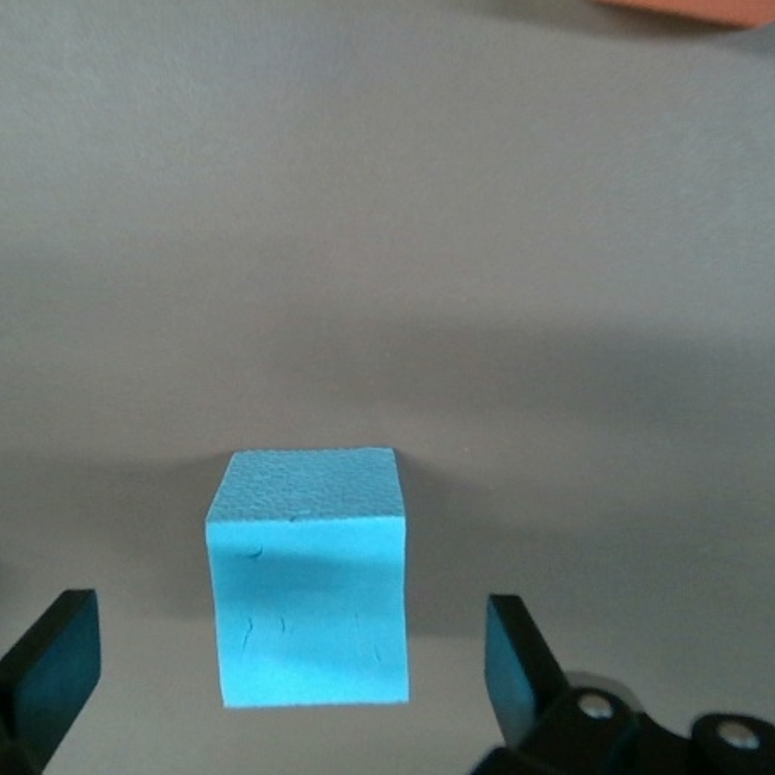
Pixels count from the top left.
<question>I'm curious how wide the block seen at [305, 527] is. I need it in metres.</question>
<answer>0.055 metres</answer>
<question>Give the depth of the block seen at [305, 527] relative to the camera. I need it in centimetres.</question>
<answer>18.7 centimetres</answer>
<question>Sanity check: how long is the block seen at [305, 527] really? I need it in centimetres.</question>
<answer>8.1 centimetres</answer>
